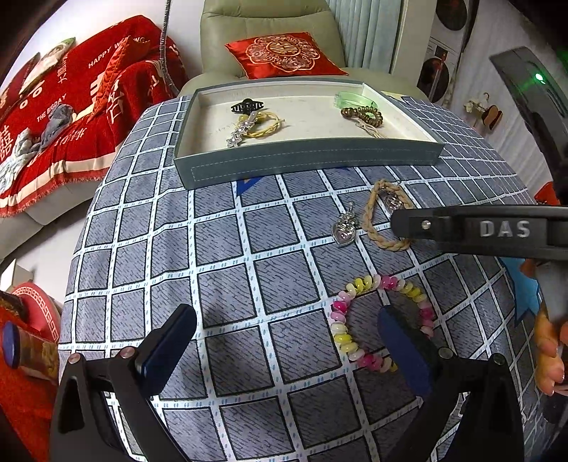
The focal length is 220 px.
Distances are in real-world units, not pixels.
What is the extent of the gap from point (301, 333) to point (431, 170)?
0.24m

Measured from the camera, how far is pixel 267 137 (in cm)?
21.7

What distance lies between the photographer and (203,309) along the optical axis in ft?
0.40

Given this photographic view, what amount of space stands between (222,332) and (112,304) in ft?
0.30

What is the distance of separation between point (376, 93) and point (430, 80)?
150.2 centimetres

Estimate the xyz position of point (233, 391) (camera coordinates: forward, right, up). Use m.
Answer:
(0.098, -0.029, -0.082)

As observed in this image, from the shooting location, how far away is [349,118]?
0.26m

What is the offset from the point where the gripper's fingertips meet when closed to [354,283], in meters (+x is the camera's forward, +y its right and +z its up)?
(0.002, 0.043, 0.009)

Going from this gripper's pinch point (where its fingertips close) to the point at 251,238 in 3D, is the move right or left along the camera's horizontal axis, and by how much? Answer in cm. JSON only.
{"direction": "left", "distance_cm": 2.4}

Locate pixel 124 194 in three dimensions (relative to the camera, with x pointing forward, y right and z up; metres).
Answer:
(0.172, -0.163, 0.049)

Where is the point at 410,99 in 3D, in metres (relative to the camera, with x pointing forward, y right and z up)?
(0.377, 0.295, 0.341)

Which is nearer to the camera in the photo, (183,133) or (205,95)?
(183,133)

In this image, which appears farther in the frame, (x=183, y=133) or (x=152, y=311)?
(x=183, y=133)

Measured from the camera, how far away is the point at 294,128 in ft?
0.75

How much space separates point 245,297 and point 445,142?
0.38 metres

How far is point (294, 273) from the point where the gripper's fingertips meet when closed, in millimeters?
18

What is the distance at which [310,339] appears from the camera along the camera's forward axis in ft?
0.38

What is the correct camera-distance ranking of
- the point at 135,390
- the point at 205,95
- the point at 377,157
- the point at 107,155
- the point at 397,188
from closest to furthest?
the point at 135,390
the point at 397,188
the point at 377,157
the point at 205,95
the point at 107,155

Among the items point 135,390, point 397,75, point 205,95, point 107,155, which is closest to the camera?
point 135,390

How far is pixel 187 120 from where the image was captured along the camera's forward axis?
0.20 m

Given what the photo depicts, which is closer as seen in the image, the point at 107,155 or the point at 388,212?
the point at 388,212

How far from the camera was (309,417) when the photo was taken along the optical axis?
0.09 m

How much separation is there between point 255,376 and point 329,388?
4.2 cm

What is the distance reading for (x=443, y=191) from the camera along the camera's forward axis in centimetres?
19.3

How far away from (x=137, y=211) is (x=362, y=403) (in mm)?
225

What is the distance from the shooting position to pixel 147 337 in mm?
74

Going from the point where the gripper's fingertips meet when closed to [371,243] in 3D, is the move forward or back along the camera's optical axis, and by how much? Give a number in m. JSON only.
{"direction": "forward", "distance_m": 0.022}
